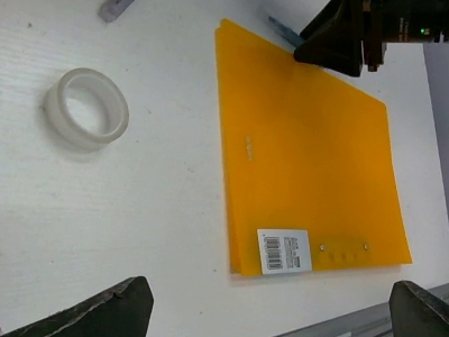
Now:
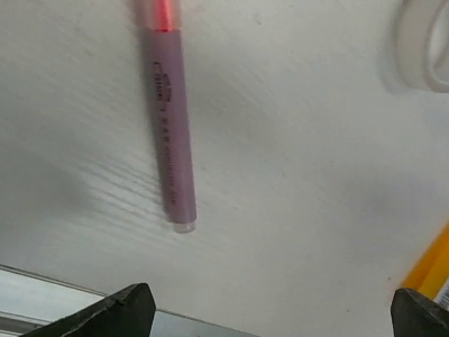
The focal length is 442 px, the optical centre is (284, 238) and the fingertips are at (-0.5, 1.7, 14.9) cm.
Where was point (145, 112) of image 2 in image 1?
out of view
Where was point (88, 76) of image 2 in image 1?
out of view
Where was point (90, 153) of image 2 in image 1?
out of view
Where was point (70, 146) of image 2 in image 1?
out of view
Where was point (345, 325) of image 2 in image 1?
[212, 323]
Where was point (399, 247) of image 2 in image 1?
[200, 245]
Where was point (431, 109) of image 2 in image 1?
[132, 150]
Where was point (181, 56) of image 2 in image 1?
out of view
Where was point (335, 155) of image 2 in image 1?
[82, 224]
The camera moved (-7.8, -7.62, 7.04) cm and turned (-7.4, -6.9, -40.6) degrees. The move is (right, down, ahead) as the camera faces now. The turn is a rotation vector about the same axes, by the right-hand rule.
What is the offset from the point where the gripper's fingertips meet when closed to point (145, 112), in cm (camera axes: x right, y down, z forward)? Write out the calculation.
Same point in image 1: out of view, so can't triangulate
Estimated depth ≈ 16.7 cm
Right of the camera = (x - centre x) · depth / focal length = (145 - 284) · 16.7 / 442 = -5.3 cm
Down from the camera = (y - centre y) · depth / focal length = (112 - 238) · 16.7 / 442 = -4.8 cm
From the fingertips = (right, down, depth) - fingertips = (-5.3, -4.8, 16.7) - (-0.5, 1.7, 14.9) = (-4.8, -6.5, 1.8) cm
Is that point where the fingertips would close? no
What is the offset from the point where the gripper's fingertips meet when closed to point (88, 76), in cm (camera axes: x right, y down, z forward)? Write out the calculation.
Same point in image 1: out of view, so can't triangulate
Estimated depth ≈ 15.1 cm
Right of the camera = (x - centre x) · depth / focal length = (88 - 284) · 15.1 / 442 = -6.7 cm
Down from the camera = (y - centre y) · depth / focal length = (76 - 238) · 15.1 / 442 = -5.5 cm
From the fingertips = (right, down, depth) - fingertips = (-6.7, -5.5, 15.1) - (-0.5, 1.7, 14.9) = (-6.2, -7.2, 0.2) cm
Is that point where the fingertips would close? no
